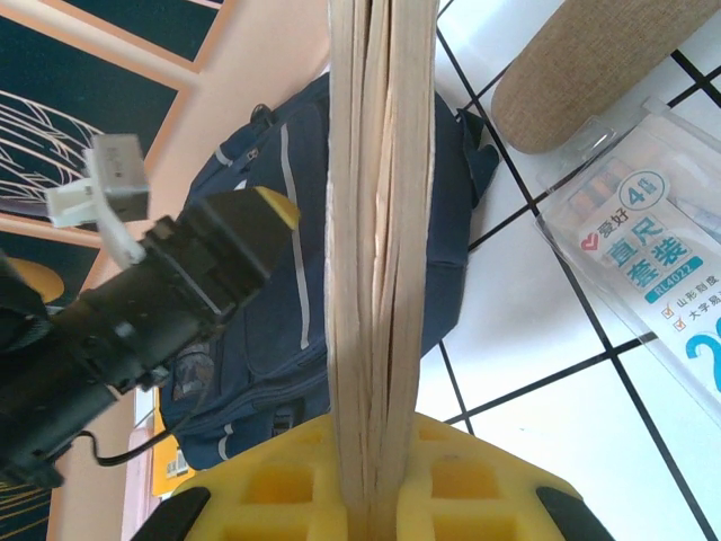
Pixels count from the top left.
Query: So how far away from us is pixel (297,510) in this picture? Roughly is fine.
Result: 6 centimetres
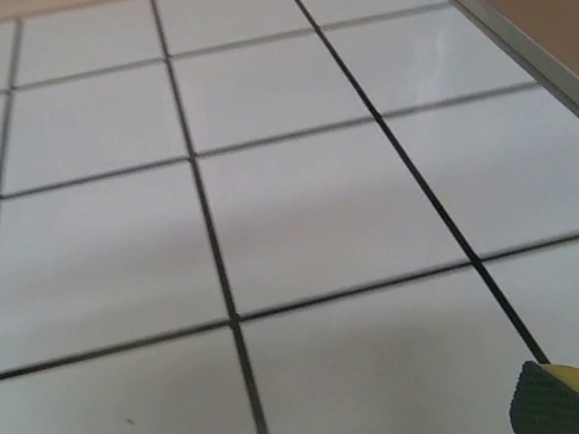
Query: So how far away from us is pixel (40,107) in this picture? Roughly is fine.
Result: 31 centimetres
